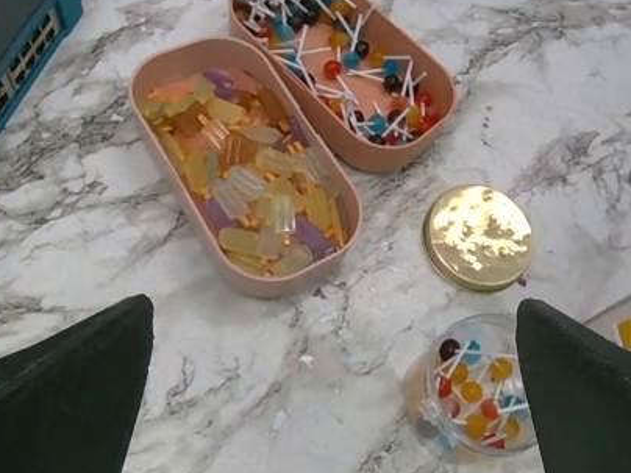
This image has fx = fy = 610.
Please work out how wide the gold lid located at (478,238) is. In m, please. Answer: Something like 0.085 metres.
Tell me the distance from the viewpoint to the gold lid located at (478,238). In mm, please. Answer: About 453 millimetres.
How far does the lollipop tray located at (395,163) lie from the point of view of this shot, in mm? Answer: Somewhere near 454 millimetres.
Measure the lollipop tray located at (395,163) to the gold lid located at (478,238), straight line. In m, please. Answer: Best guess: 0.082 metres.
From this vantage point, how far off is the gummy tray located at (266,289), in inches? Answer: I'd estimate 15.3 inches.
